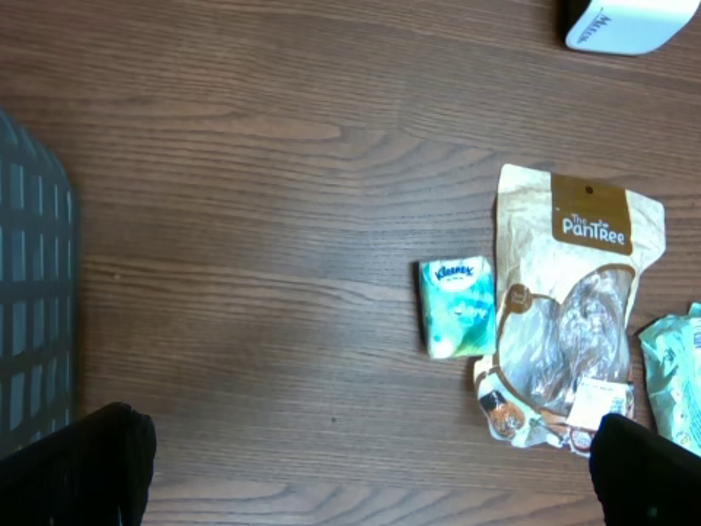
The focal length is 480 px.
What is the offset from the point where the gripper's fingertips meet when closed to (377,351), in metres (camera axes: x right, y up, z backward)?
(0.019, -0.037, -0.287)

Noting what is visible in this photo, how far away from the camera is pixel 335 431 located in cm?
37.7

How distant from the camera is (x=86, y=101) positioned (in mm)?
365

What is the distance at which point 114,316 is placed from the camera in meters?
0.362

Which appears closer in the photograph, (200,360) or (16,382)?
(16,382)

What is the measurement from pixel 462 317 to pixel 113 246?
0.884 feet

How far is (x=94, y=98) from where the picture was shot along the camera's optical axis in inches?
14.40

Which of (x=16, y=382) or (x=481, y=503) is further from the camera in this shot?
(x=481, y=503)

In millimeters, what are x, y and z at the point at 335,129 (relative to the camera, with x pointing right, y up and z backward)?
(-12, 108, -384)

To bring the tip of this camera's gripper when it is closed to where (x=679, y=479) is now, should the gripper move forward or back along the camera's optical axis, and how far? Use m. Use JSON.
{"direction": "back", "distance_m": 0.026}

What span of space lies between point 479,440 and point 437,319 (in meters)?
0.116

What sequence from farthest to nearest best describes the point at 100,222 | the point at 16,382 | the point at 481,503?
1. the point at 481,503
2. the point at 100,222
3. the point at 16,382

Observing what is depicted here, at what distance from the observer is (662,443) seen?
2.99 inches

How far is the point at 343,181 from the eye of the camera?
38.4cm

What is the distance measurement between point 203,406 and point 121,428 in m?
0.297

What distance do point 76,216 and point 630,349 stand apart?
0.464m

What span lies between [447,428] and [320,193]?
8.58 inches

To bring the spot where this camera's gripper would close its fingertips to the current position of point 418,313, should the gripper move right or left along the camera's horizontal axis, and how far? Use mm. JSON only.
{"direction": "right", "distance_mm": 53}

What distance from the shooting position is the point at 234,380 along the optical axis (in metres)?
0.370

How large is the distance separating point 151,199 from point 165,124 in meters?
0.059

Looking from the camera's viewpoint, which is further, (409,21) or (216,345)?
(409,21)

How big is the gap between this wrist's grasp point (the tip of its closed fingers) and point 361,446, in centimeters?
30.5

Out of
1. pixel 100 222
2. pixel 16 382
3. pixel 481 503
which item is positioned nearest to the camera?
pixel 16 382

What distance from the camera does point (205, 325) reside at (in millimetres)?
369

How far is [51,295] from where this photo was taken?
303mm

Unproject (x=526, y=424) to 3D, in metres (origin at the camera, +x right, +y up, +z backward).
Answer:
(0.139, -0.127, -0.367)

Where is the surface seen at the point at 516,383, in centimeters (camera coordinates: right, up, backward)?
(13.1, -9.6, -37.0)
